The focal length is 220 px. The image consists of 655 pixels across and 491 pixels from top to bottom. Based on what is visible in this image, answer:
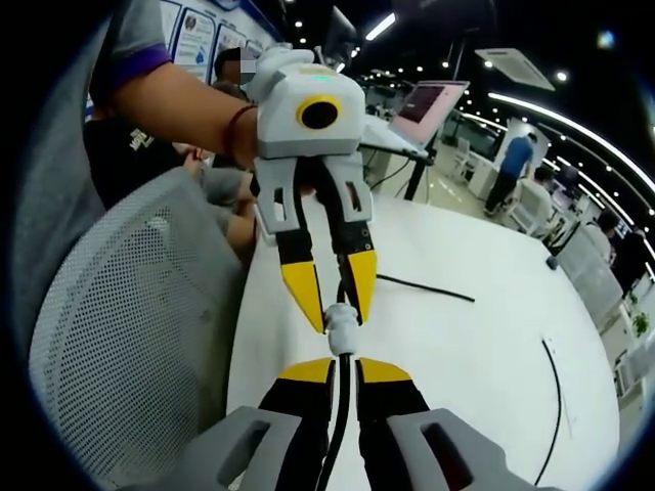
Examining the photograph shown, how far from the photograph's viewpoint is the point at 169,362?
0.139 meters

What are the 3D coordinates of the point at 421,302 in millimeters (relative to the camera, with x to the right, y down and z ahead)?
(133, 74, 320)

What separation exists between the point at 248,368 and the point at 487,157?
6.143 metres

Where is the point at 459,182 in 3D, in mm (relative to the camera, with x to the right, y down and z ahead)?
(2447, -1469, 3696)

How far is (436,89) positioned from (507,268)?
0.559 metres

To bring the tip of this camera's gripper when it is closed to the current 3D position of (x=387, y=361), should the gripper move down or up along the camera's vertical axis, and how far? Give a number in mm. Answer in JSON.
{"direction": "down", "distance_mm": 68}

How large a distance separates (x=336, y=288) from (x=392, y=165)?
1.861 metres

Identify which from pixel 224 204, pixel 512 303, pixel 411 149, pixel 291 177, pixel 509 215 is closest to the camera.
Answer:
pixel 291 177

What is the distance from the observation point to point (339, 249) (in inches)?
6.16

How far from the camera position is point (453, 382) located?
0.731ft

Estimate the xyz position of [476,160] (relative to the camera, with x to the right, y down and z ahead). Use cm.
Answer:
(262.6, -180.4, 319.2)

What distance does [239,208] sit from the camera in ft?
3.125

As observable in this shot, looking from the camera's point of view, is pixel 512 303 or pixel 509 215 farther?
pixel 509 215

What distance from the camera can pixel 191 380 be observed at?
0.513ft

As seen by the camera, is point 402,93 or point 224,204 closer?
point 224,204

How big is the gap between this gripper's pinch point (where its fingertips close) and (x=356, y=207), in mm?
105

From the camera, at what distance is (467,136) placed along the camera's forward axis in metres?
4.289

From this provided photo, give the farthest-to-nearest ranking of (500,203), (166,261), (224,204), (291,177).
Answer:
(500,203)
(224,204)
(166,261)
(291,177)

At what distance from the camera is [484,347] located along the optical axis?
27.0 centimetres

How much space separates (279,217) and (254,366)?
0.167 metres

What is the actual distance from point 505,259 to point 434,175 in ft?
12.319

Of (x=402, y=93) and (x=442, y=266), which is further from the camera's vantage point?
(x=402, y=93)

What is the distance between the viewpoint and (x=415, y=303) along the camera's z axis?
0.317 meters

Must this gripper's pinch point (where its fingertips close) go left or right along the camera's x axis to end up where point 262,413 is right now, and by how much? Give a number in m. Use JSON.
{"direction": "left", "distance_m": 0.027}

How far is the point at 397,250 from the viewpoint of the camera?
1.339ft

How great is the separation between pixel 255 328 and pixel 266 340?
2.0 cm

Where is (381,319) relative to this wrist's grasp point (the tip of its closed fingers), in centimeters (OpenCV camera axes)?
(5.6, 2.6, 15.8)
